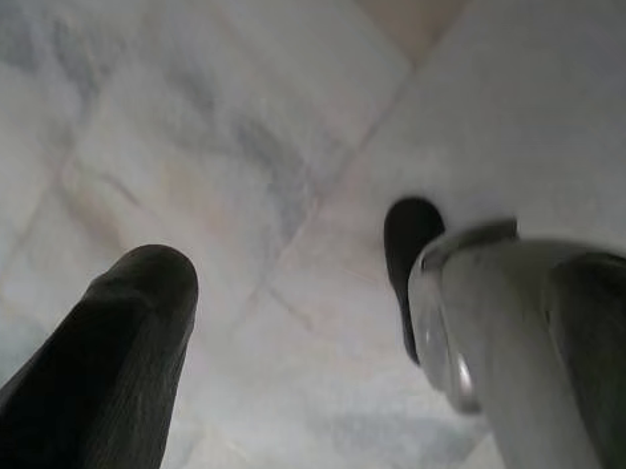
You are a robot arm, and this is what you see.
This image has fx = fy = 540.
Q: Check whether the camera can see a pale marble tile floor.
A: Yes.
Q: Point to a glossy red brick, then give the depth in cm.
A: No glossy red brick in this image.
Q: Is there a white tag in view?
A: No.
